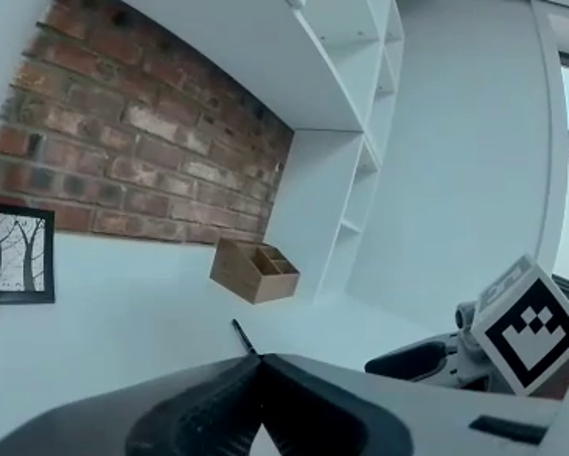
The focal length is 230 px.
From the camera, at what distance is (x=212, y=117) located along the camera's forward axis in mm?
574

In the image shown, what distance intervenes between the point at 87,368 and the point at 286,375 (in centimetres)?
23.8

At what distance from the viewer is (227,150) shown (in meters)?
0.65

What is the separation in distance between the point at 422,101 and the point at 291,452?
3.823 feet

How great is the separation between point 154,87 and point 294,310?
2.010ft

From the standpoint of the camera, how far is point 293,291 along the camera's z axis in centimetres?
67.0

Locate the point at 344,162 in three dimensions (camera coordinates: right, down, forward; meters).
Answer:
(0.171, -0.185, 0.655)

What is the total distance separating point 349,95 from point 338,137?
17.4cm

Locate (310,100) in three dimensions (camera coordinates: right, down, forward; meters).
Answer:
(0.068, -0.316, 0.550)

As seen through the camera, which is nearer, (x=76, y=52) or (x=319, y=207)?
(x=76, y=52)

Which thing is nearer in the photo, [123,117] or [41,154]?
[41,154]

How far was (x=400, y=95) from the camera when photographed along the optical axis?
89.0 cm

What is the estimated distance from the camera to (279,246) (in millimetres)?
728

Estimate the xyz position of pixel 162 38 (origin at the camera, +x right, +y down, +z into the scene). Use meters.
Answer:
(-0.255, -0.426, 0.399)

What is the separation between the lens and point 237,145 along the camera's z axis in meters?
0.67

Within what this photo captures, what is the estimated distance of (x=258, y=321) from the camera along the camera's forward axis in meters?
0.44

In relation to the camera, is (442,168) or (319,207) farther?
(442,168)

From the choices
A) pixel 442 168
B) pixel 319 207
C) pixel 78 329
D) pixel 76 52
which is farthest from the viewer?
pixel 442 168

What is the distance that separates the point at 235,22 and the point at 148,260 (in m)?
0.48

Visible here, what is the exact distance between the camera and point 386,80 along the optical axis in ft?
2.62

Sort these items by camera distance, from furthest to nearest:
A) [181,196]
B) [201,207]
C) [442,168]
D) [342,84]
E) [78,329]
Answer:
1. [442,168]
2. [201,207]
3. [181,196]
4. [342,84]
5. [78,329]

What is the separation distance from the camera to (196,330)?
32.9 centimetres

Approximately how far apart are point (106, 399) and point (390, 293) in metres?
0.93
